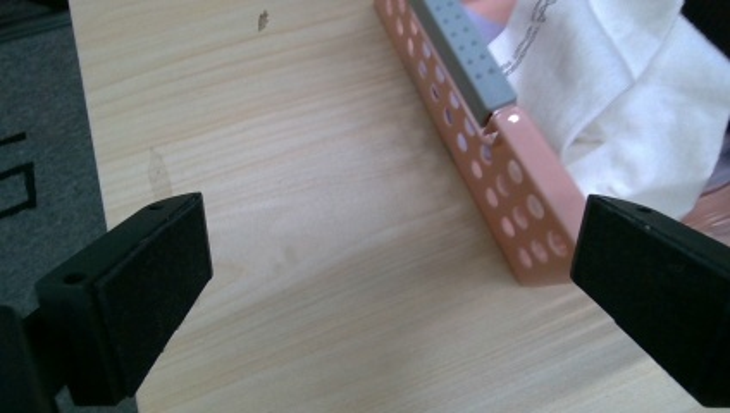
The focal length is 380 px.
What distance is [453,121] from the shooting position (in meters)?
0.18

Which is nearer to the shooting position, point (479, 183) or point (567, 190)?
point (567, 190)

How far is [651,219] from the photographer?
0.244ft

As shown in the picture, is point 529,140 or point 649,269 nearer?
point 649,269

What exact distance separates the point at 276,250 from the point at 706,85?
21.8cm

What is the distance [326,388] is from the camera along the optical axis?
16.7 centimetres

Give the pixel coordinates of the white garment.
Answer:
(618, 104)

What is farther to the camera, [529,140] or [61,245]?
[61,245]

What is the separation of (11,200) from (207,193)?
1024 mm

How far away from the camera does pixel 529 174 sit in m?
0.11

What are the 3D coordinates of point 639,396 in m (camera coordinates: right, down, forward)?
(0.123, 0.085, 0.166)

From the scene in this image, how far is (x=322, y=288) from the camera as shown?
0.593 ft

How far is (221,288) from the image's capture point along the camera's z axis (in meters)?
0.18

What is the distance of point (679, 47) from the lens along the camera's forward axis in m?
0.18

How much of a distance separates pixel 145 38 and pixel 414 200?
0.629 ft

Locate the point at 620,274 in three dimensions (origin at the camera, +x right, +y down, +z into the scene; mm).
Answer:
(54, 14, 78)

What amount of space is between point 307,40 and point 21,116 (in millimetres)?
1127

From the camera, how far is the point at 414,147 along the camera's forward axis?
0.670 ft

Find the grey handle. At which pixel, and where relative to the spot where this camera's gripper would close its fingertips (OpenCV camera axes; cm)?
[463, 59], offset (2.2, -5.0, 0.9)
